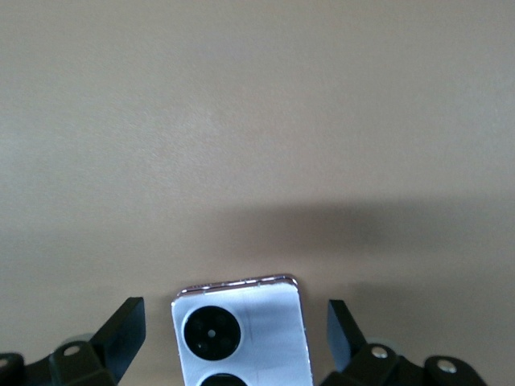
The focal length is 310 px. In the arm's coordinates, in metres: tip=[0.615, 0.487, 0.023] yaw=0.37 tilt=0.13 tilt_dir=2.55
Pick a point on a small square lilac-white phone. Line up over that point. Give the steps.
Small square lilac-white phone: at (241, 330)
Where the gripper would land: (241, 300)
Gap right in the image ≈ 0.000 m
Gap up in the image ≈ -0.017 m
Image right, in the arm's axes = (cos(yaw), sin(yaw)) = (cos(0.37), sin(0.37)) = (0.932, 0.362)
Image up, in the arm's axes = (-sin(yaw), cos(yaw)) = (-0.362, 0.932)
Move = gap right × image right + gap up × image up = 0.000 × (0.932, 0.362) + (-0.017) × (-0.362, 0.932) = (0.006, -0.016) m
New position = tip + move = (0.615, 0.487) + (0.006, -0.016) = (0.621, 0.471) m
Distance to move = √(0.006² + (-0.016)²) = 0.017 m
Lined up before the move (within 0.02 m)? 0.017 < 0.02, so yes
